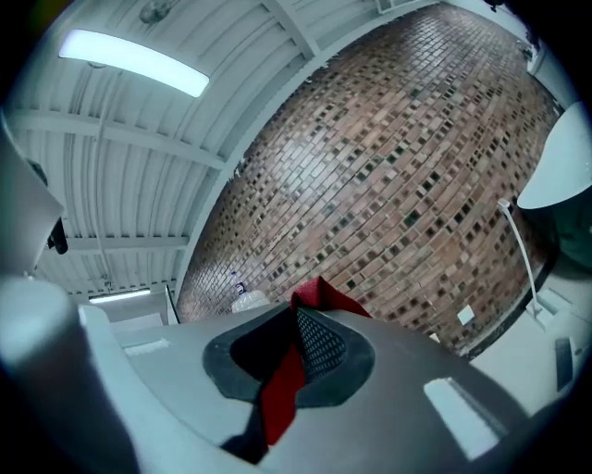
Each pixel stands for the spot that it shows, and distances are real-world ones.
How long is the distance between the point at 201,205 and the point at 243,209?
46.34 inches

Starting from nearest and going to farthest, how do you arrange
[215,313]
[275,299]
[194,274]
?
[275,299] → [215,313] → [194,274]

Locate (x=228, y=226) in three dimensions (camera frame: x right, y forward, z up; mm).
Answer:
(-685, 1354, 82)

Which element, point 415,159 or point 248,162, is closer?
point 415,159

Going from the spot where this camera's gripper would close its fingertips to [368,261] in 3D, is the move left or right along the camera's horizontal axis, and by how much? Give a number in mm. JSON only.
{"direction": "right", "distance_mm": 410}

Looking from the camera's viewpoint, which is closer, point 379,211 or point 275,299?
point 379,211

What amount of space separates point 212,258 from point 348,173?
1652 millimetres

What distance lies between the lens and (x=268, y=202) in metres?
1.077

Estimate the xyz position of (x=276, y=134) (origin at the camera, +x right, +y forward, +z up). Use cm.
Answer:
(-16.4, 106.0, 86.2)

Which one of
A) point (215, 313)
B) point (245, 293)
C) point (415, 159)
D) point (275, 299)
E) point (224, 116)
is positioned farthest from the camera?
point (215, 313)

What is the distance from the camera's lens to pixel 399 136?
605 mm

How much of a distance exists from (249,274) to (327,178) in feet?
3.280

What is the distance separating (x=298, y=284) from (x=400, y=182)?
884 mm

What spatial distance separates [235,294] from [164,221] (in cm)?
157.3

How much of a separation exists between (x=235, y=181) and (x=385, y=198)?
4.308ft

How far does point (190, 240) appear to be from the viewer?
76.13 inches

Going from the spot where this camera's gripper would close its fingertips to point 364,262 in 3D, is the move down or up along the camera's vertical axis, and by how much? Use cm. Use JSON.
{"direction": "down", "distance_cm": 10.2}

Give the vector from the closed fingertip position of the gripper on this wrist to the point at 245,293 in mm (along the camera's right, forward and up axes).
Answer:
(-319, 751, -340)

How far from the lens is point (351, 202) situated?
76.1 centimetres

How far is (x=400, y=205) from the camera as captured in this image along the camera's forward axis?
627mm

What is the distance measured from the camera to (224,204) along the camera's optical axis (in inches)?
55.23

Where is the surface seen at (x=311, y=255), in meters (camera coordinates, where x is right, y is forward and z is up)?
(0.104, 0.888, -0.138)

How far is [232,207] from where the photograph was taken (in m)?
1.319

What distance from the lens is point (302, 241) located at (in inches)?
36.38

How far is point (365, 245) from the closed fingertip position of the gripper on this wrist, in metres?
0.732

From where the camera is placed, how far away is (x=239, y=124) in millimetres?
1338
